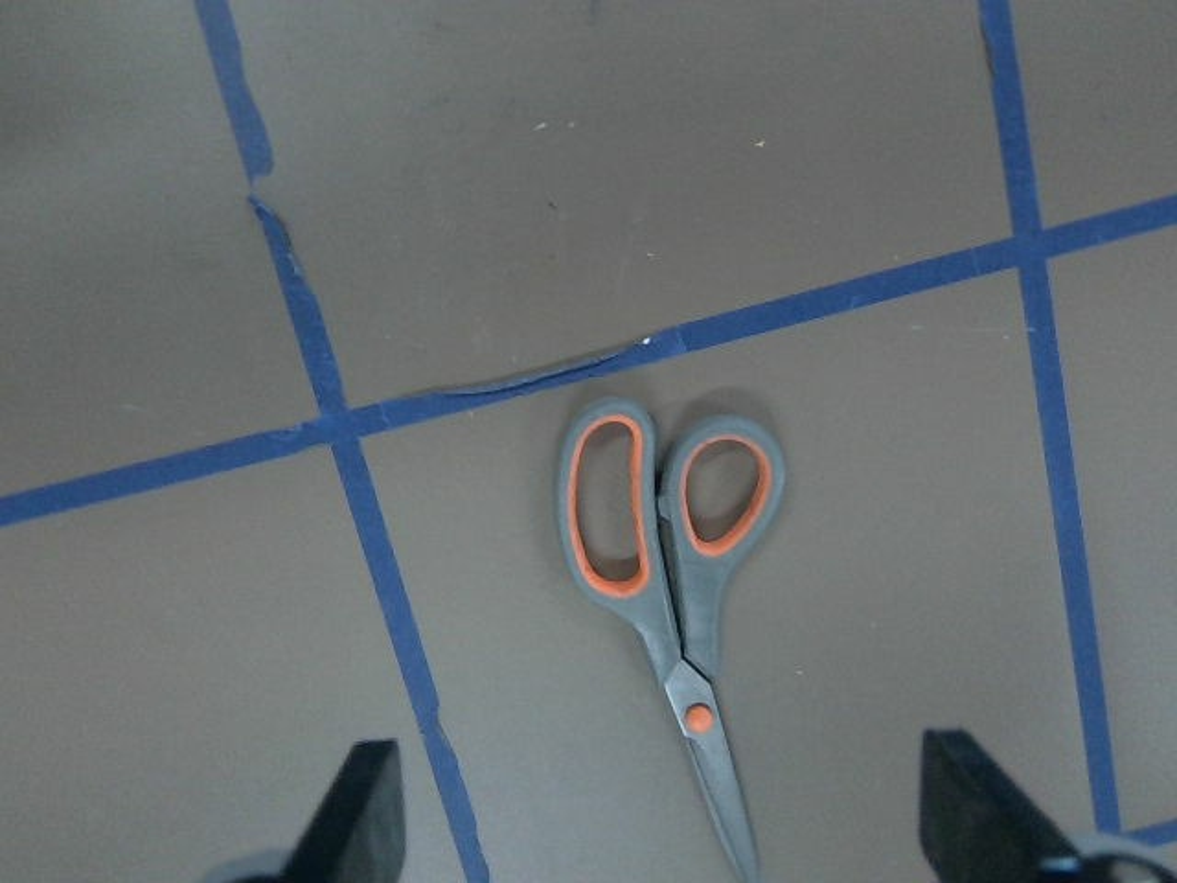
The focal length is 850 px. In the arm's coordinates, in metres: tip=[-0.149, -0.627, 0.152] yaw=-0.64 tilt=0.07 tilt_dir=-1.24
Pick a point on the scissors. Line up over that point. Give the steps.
Scissors: at (672, 598)
Going straight down, the gripper lands at: (607, 554)
Offset right in the image ≈ 0.022 m
Offset up in the image ≈ -0.016 m
Image right, in the arm's axes = (cos(yaw), sin(yaw)) = (cos(-0.64), sin(-0.64)) = (0.802, -0.597)
Image up, in the arm's axes = (-sin(yaw), cos(yaw)) = (0.597, 0.802)
Move = offset right × image right + offset up × image up = 0.022 × (0.802, -0.597) + (-0.016) × (0.597, 0.802) = (0.008, -0.026) m
New position = tip + move = (-0.149, -0.627) + (0.008, -0.026) = (-0.141, -0.653) m
Length of the move = √(0.008² + (-0.026)²) = 0.027 m
Already lined up (within 0.02 m)? 0.027 ≥ 0.02, so no
